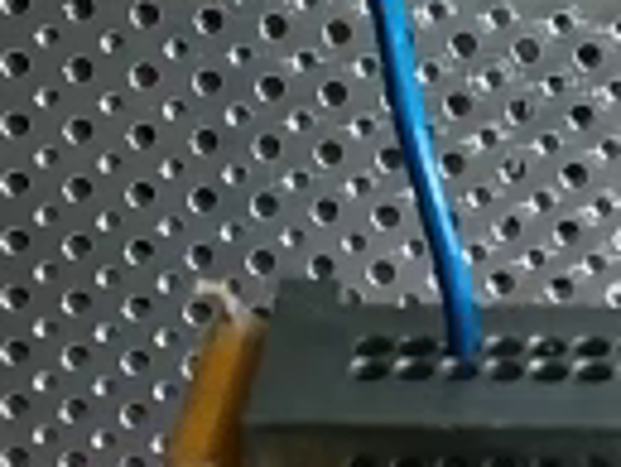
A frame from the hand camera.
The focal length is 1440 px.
### Tell me the distance between the camera and the point at x=55, y=296. In centimeters, please. Roughly is fine.
roughly 50 cm

### Tell me the distance between the camera and the point at x=7, y=127. In centimeters, please. Roughly is fine.
roughly 48 cm

### In this picture, how far from the camera is the point at x=373, y=223, in centimeters? Roughly is fine.
roughly 48 cm

### How far away does the point at x=493, y=296 sit from the point where this was shot, in centimeters? Roughly is fine.
roughly 48 cm

### Need depth of the point at x=353, y=281 from the camera. In centimeters, please. Roughly is fine.
roughly 49 cm

